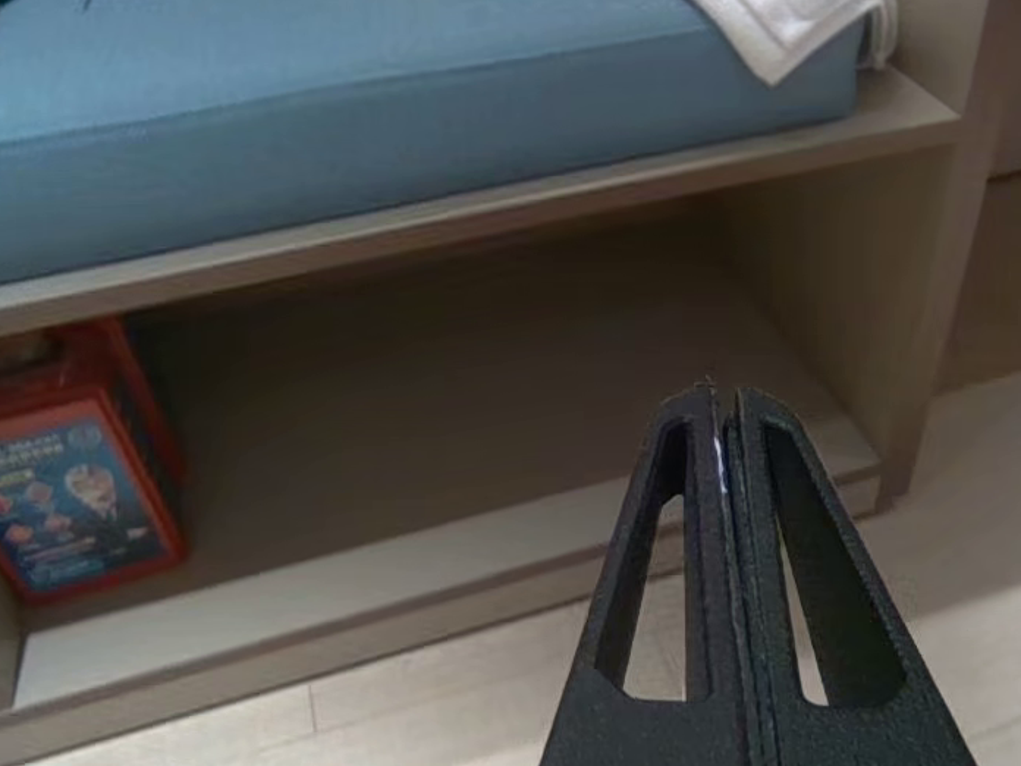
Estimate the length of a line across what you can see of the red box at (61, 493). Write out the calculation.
Real size ~ 19.6 cm
Edge pixels: (5, 373), (105, 586)
Apparent size = sqrt((105 - 5)**2 + (586 - 373)**2) = 235 px
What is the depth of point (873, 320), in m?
0.868
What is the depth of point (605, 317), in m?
1.078
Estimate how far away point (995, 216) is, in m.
1.341
